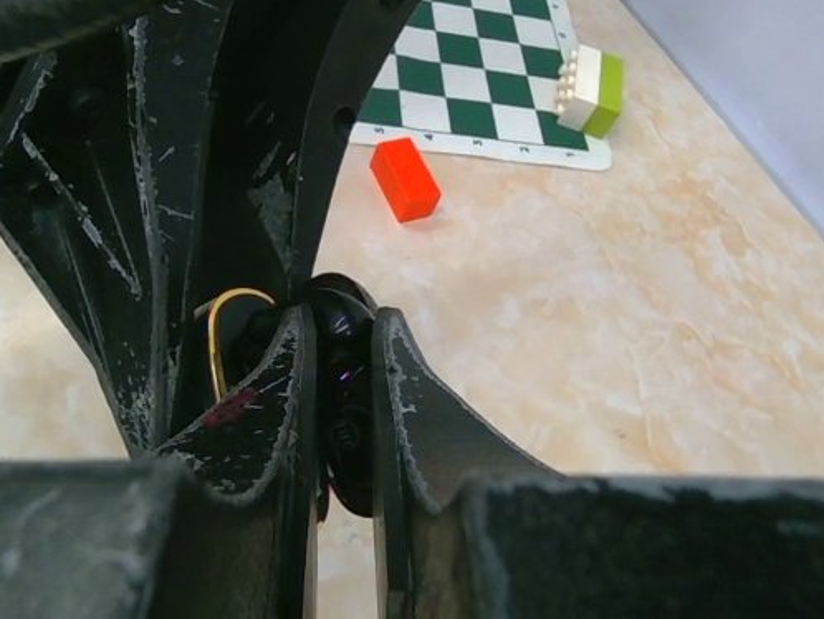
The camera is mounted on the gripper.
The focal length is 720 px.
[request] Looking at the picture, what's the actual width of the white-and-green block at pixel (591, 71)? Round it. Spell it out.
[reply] two inches
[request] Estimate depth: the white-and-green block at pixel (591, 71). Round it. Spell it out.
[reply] twenty-two inches
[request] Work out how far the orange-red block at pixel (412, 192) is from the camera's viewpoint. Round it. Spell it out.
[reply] eighteen inches
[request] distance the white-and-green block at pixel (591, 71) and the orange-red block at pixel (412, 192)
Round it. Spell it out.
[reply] eight inches
